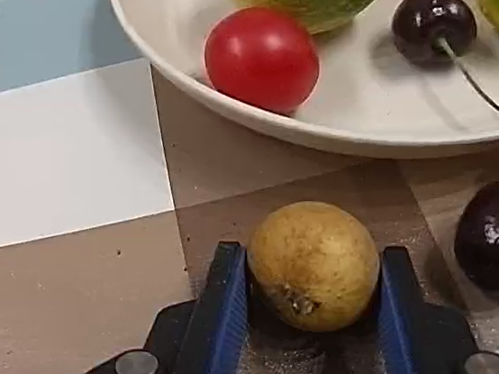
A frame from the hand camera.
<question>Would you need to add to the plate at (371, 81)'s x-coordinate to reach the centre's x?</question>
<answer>no</answer>
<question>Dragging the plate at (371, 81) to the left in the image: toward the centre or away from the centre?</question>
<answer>toward the centre</answer>
